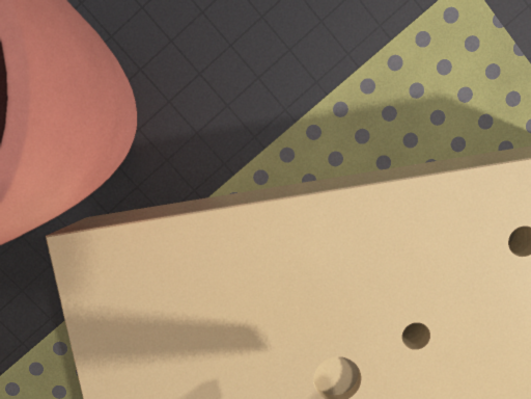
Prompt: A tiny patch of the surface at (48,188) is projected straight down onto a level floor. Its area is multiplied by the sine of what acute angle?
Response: 1°.

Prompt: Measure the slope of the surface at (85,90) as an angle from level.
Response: 89°.

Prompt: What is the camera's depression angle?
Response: 82°.

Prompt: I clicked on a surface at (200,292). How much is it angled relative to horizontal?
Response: 0°.

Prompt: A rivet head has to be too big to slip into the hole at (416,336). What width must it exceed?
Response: 0.010 m.

